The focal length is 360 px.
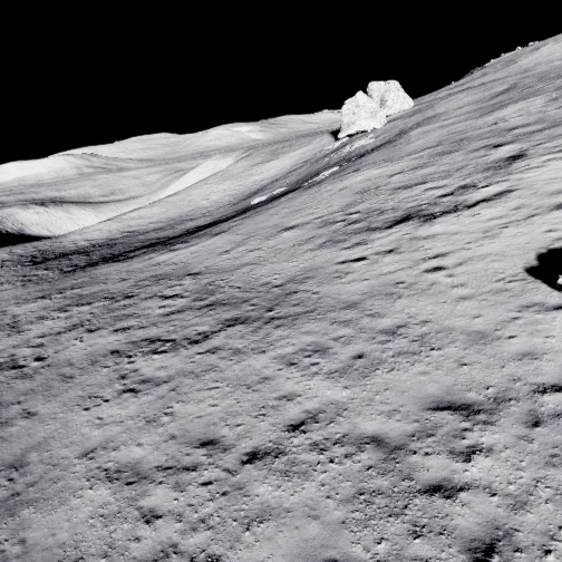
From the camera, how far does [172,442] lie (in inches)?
362

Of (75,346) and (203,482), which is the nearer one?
(203,482)

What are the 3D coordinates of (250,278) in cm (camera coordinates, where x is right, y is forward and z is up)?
(-157, 1766, 15)

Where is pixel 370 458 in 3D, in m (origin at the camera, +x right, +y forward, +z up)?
(1.81, 7.46, -3.63)

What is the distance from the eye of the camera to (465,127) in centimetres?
2969

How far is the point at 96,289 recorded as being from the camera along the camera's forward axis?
24.3 meters

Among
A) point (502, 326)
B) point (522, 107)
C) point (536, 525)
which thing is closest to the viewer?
point (536, 525)

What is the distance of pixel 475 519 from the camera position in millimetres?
6066

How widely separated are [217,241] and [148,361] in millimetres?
14174

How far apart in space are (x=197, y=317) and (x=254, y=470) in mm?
8575

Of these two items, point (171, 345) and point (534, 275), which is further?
point (171, 345)

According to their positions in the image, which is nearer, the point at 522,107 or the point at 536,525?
the point at 536,525

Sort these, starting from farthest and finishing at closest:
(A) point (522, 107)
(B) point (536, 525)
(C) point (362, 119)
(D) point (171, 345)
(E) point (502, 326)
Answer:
(C) point (362, 119), (A) point (522, 107), (D) point (171, 345), (E) point (502, 326), (B) point (536, 525)

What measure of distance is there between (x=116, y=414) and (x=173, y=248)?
20.9m

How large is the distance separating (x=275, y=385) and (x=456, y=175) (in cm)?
1686

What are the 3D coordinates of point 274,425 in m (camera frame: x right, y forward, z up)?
(-0.18, 8.87, -3.55)

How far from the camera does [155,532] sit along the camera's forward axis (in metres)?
7.10

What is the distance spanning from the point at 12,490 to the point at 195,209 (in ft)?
170

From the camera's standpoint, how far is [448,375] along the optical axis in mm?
8853

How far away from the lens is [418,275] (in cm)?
1310

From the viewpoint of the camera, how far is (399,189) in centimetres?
2167

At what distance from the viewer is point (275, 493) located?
726 cm

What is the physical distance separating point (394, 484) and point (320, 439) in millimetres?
1797
